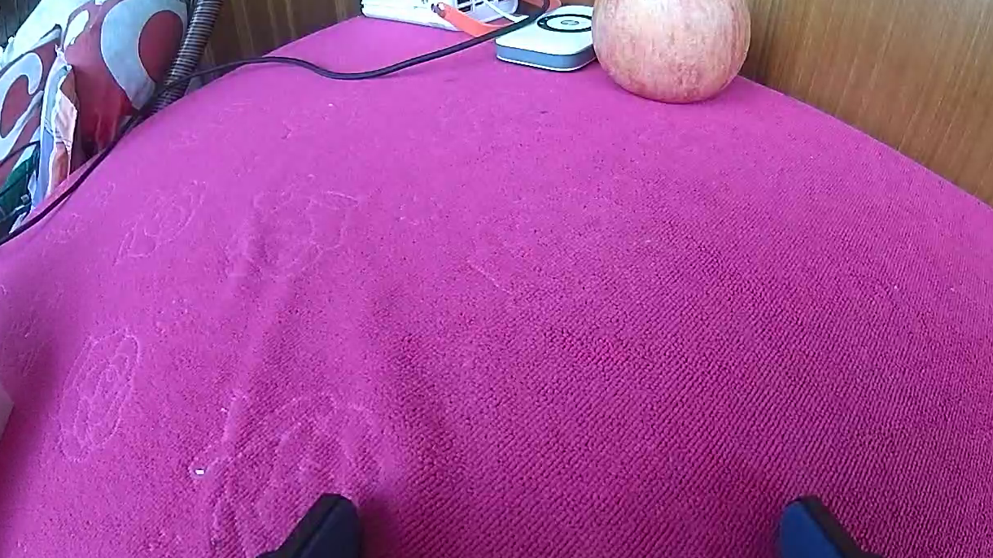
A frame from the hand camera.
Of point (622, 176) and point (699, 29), point (699, 29) is higher.
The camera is 0.115 m above the table.
